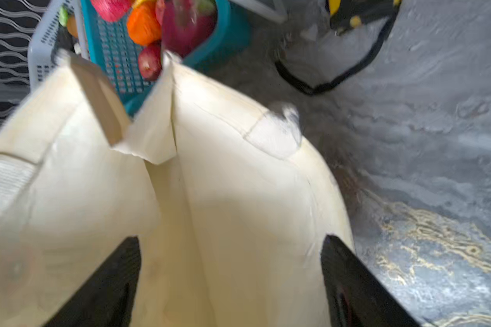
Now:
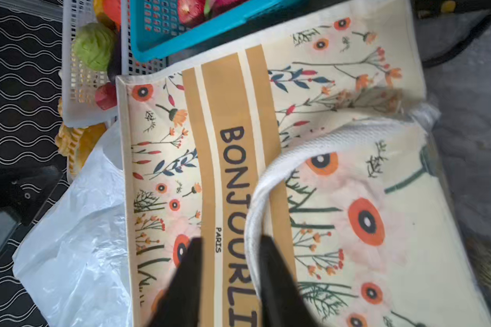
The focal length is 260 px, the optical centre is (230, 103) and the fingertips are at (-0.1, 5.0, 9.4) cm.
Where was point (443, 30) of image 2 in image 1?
[359, 40]
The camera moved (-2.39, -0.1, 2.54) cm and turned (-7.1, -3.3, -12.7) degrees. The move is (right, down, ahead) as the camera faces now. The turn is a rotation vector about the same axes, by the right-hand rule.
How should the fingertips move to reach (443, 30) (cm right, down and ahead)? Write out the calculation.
Same point in image 1: (359, 40)
Lens distortion: small
Corrected for the turn = (359, 40) rotated by (7.1, 3.3, 12.7) degrees = (398, 36)
Parallax in x = 398 - 443 = -45 px
Pixels from centre = 398 - 230 = 168 px
Depth = (focal length * move right - pixels from centre * move ahead) / parallax = (260 * (-2.39) - 168 * 2.54) / (-45) = (-621.4 - 426.72) / (-45) = -1048.12 / (-45) = 23.3 cm
Right of the camera: about 19.2 cm
Down from the camera: about -6.1 cm
Offset = (right, down, depth) - fingertips = (19.2, -6.1, 23.3) - (-0.1, 5.0, 9.4) = (19.3, -11.1, 13.9) cm
Would the fingertips close on that exact spot? no
